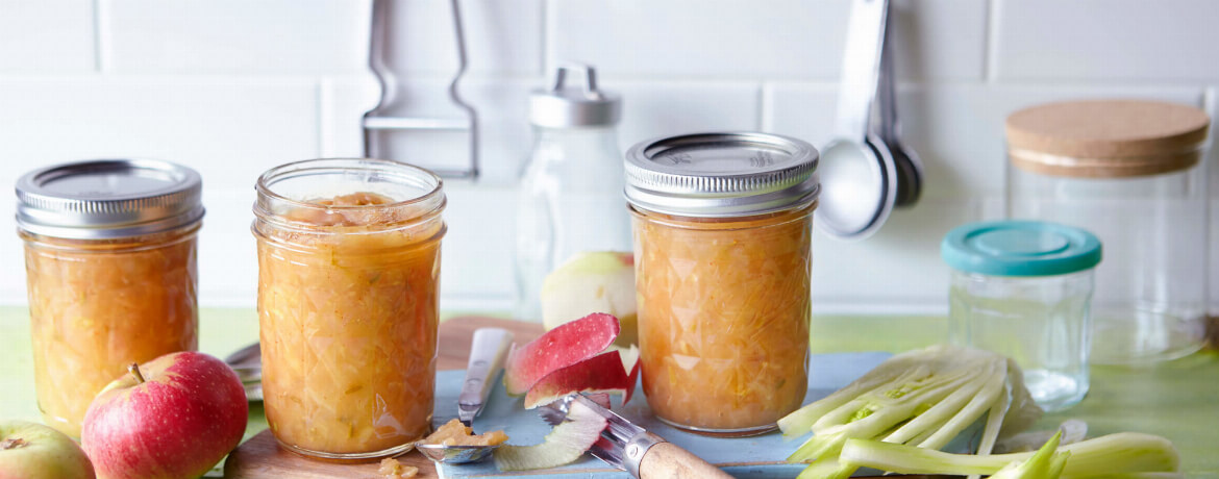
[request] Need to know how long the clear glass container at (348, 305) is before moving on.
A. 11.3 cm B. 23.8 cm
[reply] A
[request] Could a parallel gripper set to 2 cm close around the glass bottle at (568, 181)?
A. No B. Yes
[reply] A
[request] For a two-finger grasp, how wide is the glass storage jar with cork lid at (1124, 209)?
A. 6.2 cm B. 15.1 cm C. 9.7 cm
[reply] C
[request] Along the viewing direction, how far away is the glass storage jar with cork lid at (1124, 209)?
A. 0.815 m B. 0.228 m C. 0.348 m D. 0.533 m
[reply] A
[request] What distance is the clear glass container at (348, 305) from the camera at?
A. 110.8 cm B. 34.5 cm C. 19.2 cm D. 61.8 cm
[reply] D
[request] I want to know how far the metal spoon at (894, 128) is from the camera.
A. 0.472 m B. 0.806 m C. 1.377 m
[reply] B
